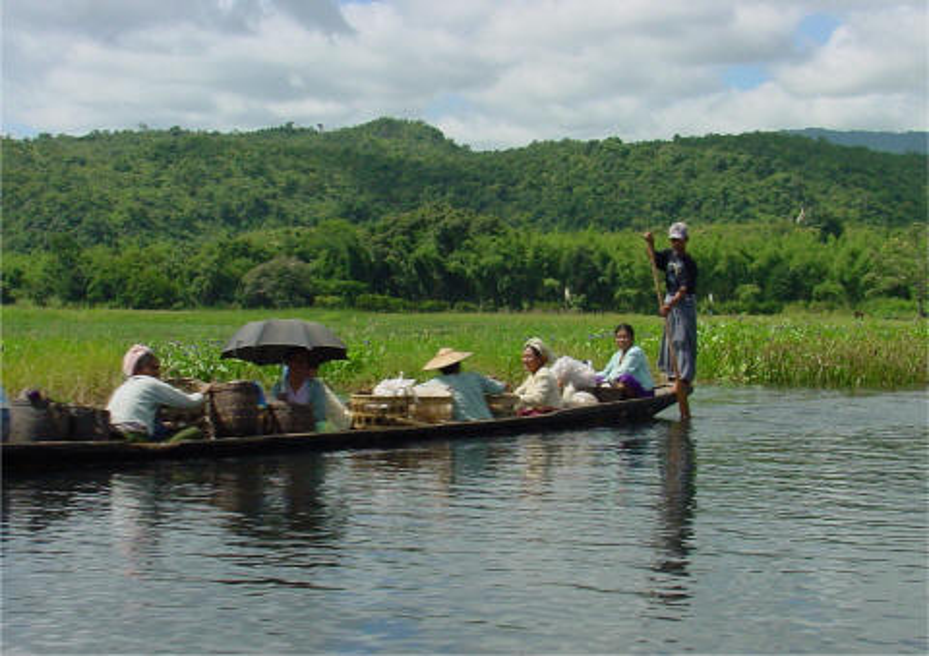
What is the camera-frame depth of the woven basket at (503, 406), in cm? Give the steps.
Edges: (487, 401), (516, 401)
Real size across the view ≈ 31.9 cm
Apparent size = 516 - 487 = 29 px
Focal length ≈ 1300 px
Distance from the camera = focal length × real size / apparent size = 1300 × 31.9 / 29 = 1430.0 cm
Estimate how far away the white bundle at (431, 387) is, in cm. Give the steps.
Edges: (412, 390), (450, 390)
Real size across the view ≈ 38.8 cm
Apparent size = 450 - 412 = 38 px
Distance from the camera = focal length × real size / apparent size = 1300 × 38.8 / 38 = 1327.4 cm
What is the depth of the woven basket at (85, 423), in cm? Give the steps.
Edges: (66, 423), (109, 423)
Real size across the view ≈ 34.8 cm
Apparent size = 109 - 66 = 43 px
Distance from the camera = focal length × real size / apparent size = 1300 × 34.8 / 43 = 1052.1 cm
